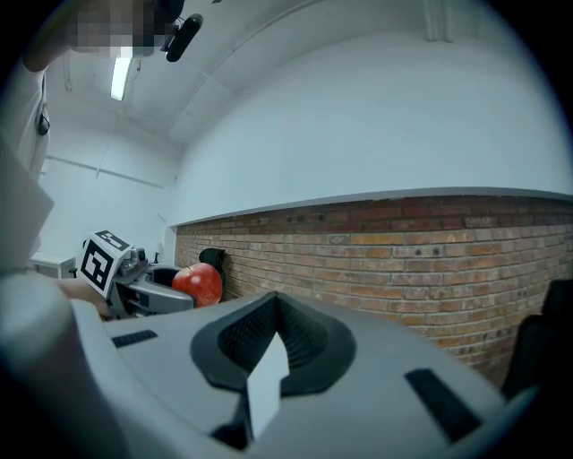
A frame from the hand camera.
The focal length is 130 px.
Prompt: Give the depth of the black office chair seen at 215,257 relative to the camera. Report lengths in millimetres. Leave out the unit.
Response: 919

